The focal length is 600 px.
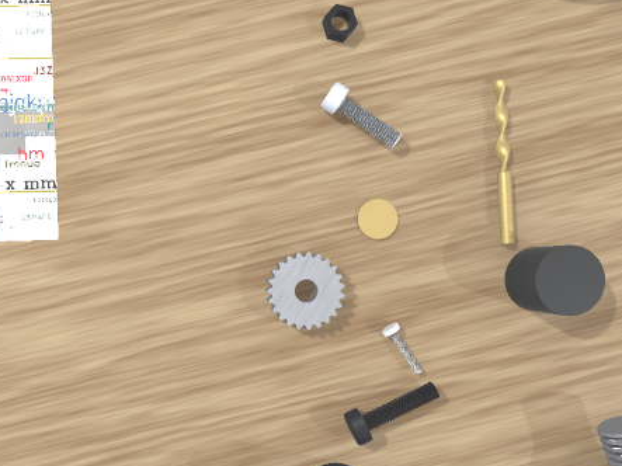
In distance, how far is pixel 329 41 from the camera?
13.34 inches

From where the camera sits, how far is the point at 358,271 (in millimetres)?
334

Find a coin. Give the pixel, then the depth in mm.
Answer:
[376,219], 336 mm

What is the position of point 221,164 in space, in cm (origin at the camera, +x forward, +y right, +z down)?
(32.6, -5.0, -3.7)

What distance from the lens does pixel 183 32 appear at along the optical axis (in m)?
0.33

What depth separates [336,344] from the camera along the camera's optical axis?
0.33 metres

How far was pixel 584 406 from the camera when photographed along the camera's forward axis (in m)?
0.35

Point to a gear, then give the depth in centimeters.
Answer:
(320, 296), 31.7 centimeters

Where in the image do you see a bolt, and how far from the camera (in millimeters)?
[388,411], 320 millimeters

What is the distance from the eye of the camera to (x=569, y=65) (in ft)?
1.18

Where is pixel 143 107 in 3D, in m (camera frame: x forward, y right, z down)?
(0.321, -0.092, -0.068)

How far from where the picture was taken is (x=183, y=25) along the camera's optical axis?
327 millimetres

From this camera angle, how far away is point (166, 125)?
1.057 ft
